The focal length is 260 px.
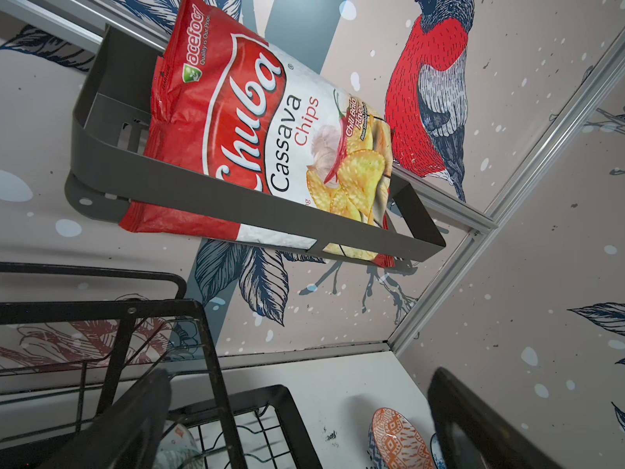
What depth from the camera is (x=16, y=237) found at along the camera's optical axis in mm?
272

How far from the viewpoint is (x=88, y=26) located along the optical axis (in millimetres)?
188

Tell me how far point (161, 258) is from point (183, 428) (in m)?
0.203

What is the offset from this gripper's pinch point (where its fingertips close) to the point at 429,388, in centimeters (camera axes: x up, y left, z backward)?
(-0.3, -4.8, -0.3)

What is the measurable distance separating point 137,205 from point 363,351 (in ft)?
2.304

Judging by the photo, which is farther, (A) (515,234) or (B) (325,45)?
(A) (515,234)

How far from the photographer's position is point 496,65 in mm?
470

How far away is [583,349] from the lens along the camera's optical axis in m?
0.550

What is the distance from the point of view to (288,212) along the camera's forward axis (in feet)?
0.693

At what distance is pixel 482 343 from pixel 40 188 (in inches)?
34.45

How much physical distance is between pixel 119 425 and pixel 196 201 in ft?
0.430

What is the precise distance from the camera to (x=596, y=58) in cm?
56.8

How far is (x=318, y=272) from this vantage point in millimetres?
550

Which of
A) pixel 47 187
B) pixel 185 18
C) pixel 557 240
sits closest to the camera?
pixel 185 18

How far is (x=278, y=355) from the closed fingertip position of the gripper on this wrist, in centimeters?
53.7

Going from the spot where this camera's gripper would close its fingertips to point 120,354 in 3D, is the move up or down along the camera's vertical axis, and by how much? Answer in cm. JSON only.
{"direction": "down", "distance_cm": 5.3}

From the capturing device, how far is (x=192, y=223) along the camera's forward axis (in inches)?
7.39

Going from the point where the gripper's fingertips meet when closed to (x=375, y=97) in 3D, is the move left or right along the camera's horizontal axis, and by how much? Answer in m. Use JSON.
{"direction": "right", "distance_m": 0.100}

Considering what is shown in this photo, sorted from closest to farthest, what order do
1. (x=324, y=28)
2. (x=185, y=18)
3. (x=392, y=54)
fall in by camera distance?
(x=185, y=18) < (x=324, y=28) < (x=392, y=54)

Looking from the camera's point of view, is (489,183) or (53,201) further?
(489,183)

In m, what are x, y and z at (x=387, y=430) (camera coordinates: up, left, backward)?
(-0.355, -0.143, -0.528)

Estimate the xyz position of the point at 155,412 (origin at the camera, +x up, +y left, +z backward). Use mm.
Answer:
(-54, 51, -84)

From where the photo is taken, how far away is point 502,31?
440 mm

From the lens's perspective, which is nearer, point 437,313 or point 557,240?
point 557,240

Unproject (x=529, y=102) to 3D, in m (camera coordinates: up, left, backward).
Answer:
(0.251, -0.438, -0.555)

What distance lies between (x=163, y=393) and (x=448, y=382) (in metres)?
0.094

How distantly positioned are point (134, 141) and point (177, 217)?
87 mm
